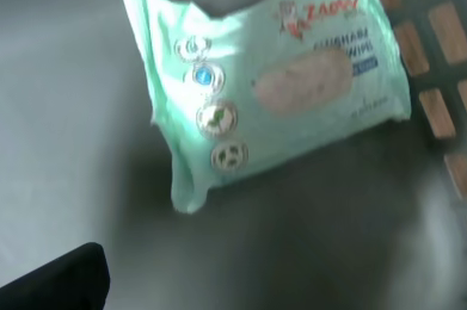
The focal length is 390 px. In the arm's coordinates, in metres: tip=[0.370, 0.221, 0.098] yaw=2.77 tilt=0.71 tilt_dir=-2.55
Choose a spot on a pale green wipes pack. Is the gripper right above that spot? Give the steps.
Pale green wipes pack: pixel (277, 76)
Spot straight below the gripper: (207, 228)
Gap right in the picture ≈ 0.016 m
Gap up in the picture ≈ 0.060 m
Picture right, in the arm's axes = (cos(yaw), sin(yaw)) = (cos(2.77), sin(2.77)) = (-0.932, 0.363)
Picture up, in the arm's axes = (-sin(yaw), cos(yaw)) = (-0.363, -0.932)
Move = gap right × picture right + gap up × picture up = 0.016 × (-0.932, 0.363) + 0.060 × (-0.363, -0.932) = (-0.037, -0.050) m
New position = tip + move = (0.370, 0.221) + (-0.037, -0.050) = (0.333, 0.171) m
Length of the move = √((-0.037)² + (-0.050)²) = 0.062 m
Lined up (within 0.02 m)? 0.062 ≥ 0.02, so no
